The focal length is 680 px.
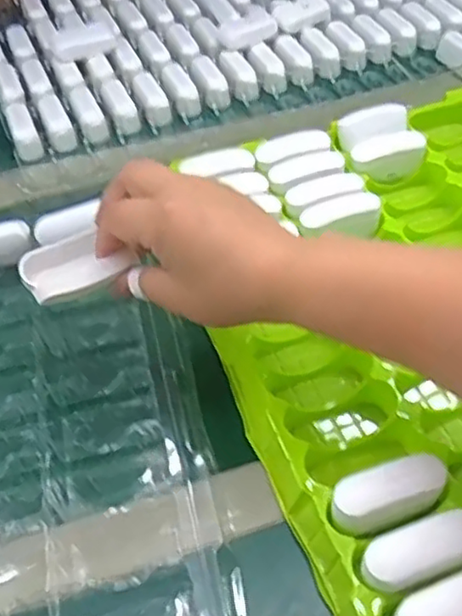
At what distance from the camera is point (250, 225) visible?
0.37 metres

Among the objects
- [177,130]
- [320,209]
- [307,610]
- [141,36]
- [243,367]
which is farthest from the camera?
[141,36]

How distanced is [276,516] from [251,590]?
0.151 feet

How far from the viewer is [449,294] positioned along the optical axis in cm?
31.6

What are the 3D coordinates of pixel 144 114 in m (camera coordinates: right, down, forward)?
(-0.080, -0.179, 0.638)

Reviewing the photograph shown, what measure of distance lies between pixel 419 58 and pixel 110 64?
31.4 centimetres

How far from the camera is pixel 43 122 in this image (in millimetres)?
632

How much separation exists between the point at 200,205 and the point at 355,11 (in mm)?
461

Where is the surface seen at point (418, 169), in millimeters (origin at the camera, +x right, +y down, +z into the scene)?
(158, -117, 569)

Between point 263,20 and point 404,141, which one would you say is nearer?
point 404,141

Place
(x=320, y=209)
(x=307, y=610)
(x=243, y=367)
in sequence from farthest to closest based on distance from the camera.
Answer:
(x=320, y=209) → (x=243, y=367) → (x=307, y=610)

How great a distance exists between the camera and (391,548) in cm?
34.5

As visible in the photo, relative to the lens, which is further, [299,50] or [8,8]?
[8,8]

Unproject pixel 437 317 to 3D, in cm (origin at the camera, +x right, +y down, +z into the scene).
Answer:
(9.8, 0.5, 31.9)

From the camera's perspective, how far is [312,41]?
68.3 cm

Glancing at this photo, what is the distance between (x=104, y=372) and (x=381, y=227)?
0.24m

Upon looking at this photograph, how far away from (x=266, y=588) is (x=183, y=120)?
42.8cm

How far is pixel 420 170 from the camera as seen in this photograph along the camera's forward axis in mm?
570

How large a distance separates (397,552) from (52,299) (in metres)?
0.24

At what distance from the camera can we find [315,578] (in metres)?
0.38

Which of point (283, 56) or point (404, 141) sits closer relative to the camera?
point (404, 141)

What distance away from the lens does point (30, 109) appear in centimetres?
65.0

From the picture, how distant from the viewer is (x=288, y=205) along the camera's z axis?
0.53 metres
